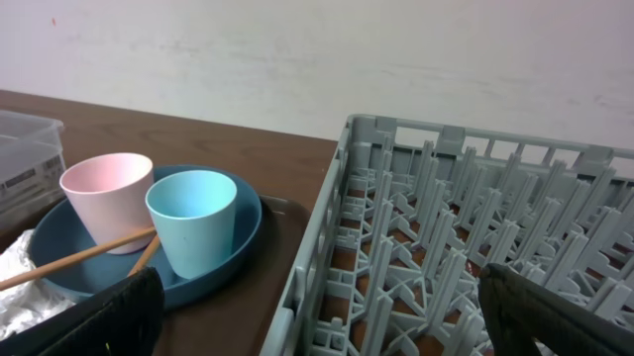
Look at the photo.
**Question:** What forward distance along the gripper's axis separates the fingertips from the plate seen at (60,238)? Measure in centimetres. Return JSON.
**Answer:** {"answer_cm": 17.4}

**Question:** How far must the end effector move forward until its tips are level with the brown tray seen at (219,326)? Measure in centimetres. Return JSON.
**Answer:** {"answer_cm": 11.9}

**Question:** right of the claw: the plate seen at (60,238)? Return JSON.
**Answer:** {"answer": false}

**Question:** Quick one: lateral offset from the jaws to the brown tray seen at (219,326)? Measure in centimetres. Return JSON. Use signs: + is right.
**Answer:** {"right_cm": -8.0}

